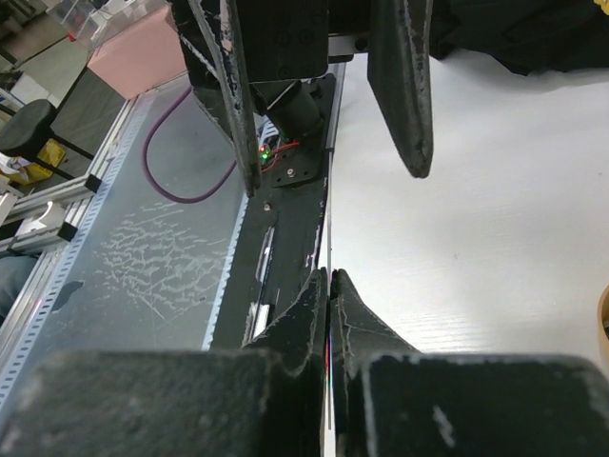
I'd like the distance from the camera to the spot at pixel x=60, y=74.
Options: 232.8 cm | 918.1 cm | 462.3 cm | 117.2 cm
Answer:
462.3 cm
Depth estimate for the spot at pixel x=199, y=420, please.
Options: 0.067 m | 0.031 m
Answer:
0.031 m
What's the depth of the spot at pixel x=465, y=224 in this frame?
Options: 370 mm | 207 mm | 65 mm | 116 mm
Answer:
370 mm
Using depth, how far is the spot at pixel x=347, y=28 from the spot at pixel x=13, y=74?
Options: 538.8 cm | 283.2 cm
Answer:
538.8 cm
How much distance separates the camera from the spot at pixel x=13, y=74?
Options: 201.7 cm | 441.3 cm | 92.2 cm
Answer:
441.3 cm
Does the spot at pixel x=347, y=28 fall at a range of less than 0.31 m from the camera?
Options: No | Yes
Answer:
Yes
